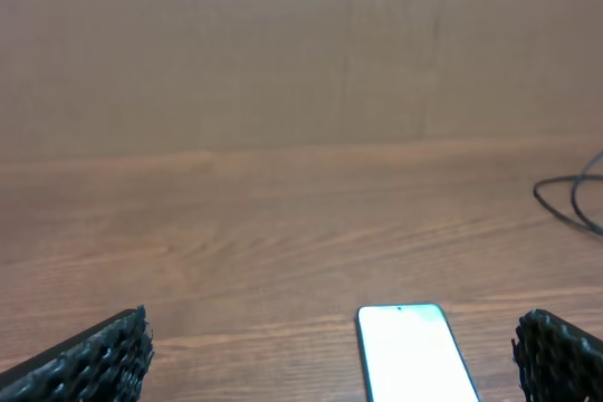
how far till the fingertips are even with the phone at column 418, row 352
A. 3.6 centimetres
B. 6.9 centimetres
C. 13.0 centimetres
C
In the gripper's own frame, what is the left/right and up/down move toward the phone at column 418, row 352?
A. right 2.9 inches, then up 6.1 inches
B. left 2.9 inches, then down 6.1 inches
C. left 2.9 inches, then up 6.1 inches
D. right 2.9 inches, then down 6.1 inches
D
